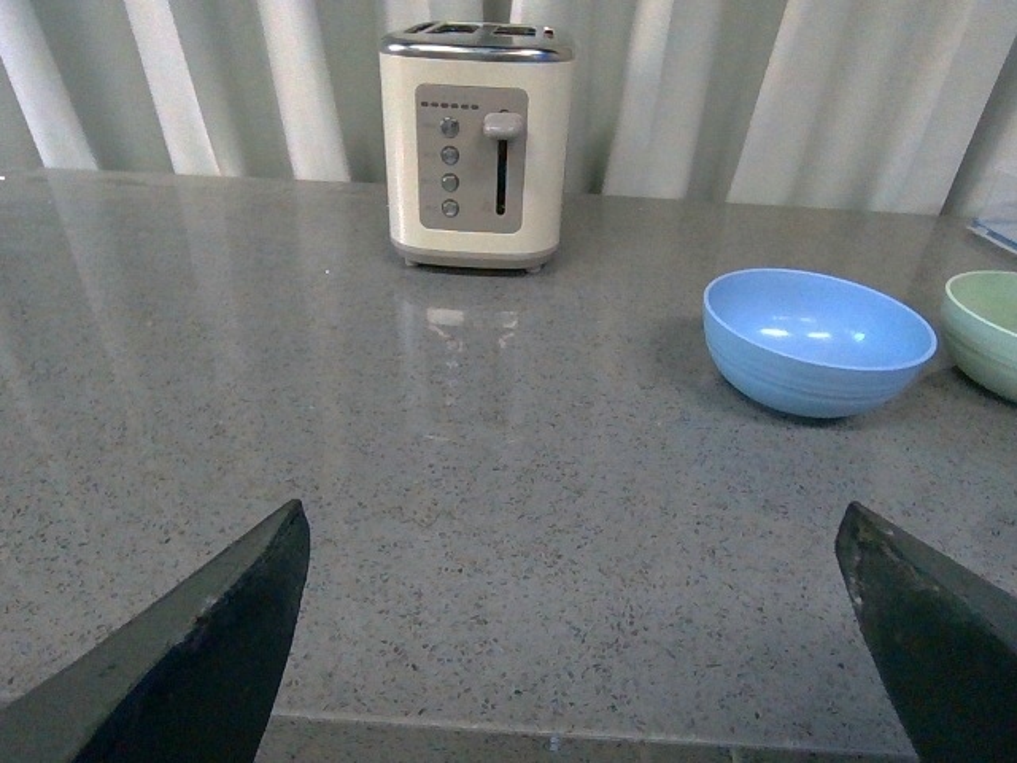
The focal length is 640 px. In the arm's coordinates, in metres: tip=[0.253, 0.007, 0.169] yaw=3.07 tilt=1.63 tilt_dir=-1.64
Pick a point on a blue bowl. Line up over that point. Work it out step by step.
Blue bowl: at (817, 345)
Spot straight below the gripper: below the picture
Offset right in the picture ≈ 0.208 m
Offset up in the picture ≈ 0.318 m
Picture right, in the arm's axes = (cos(yaw), sin(yaw)) = (cos(3.07), sin(3.07)) = (-0.997, 0.072)
Picture up, in the arm's axes = (-sin(yaw), cos(yaw)) = (-0.072, -0.997)
Move = offset right · picture right + offset up · picture up = 0.208 · (-0.997, 0.072) + 0.318 · (-0.072, -0.997) = (-0.230, -0.302) m
New position = tip + move = (0.253, 0.007) + (-0.230, -0.302) = (0.023, -0.295) m
Length of the move = √((-0.230)² + (-0.302)²) = 0.380 m
Lined up to begin with (within 0.02 m)? 0.380 ≥ 0.02, so no
